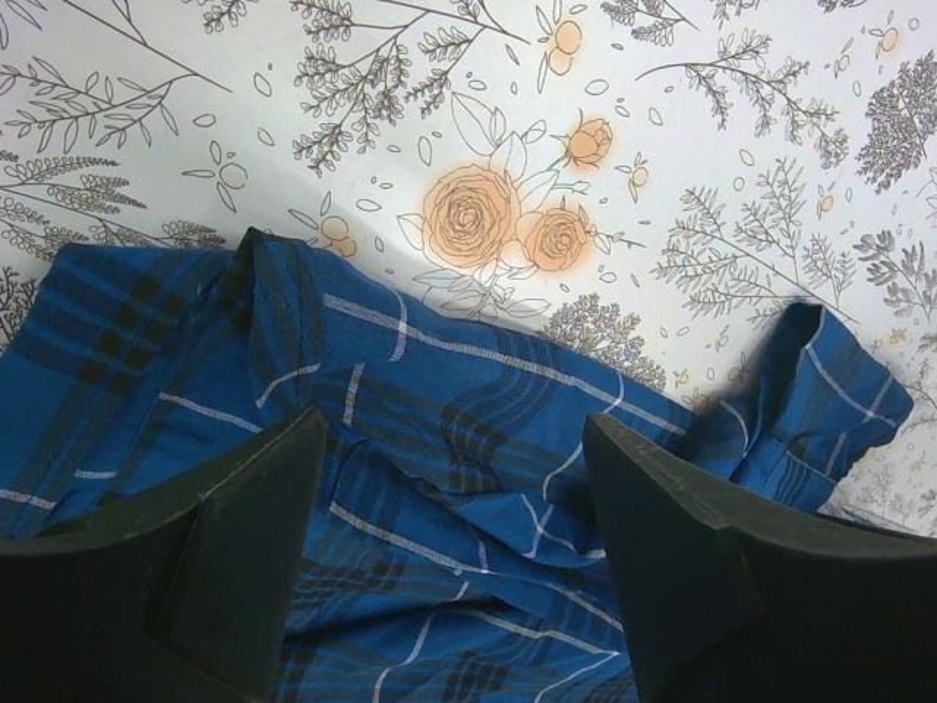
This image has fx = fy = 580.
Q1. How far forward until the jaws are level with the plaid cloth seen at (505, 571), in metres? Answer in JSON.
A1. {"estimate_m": 0.007}

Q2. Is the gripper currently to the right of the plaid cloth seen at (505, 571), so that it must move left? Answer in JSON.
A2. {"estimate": false}

